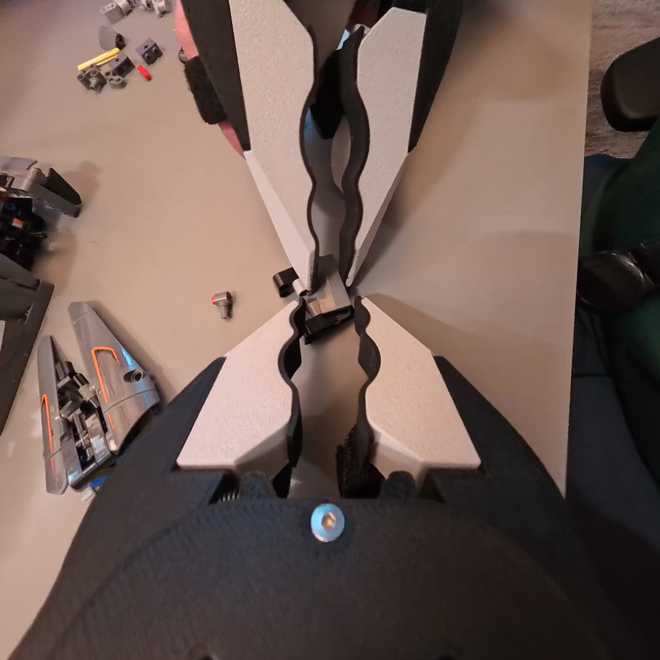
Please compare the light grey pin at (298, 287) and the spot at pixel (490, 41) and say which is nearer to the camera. The light grey pin at (298, 287).
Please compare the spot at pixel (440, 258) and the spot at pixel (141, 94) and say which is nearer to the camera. The spot at pixel (440, 258).
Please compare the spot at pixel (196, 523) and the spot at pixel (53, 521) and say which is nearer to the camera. The spot at pixel (196, 523).
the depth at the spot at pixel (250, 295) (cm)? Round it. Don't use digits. Seventeen centimetres.
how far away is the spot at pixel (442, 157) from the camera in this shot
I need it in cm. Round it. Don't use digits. Seventeen centimetres.
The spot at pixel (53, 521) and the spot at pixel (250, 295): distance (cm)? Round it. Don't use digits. Sixteen centimetres.
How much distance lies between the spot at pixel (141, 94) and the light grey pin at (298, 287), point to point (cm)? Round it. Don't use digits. Twenty-three centimetres.
